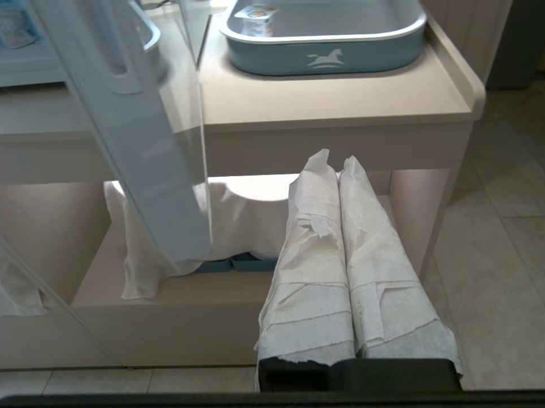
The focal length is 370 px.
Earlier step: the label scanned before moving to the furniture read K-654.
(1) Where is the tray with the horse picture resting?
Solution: It is on the top surface of the pale furniture.
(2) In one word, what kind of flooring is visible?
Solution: Tile
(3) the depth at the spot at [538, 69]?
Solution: Roughly 209.4 centimeters
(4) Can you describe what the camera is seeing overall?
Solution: A pale piece of furniture stands on a tiled floor, with a blue-grey tray on top and white fabric on the shelf below. Two gripper fingers wrapped in whitish tape or cloth reach in from the bottom, and a clear and white panel stands at the left.
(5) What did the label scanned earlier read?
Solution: The label read K-654.
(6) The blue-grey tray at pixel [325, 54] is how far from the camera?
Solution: Roughly 57.2 centimeters
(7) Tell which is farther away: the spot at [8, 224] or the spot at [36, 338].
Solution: The spot at [36, 338]
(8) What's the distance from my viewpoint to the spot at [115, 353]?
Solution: Roughly 111.7 centimeters
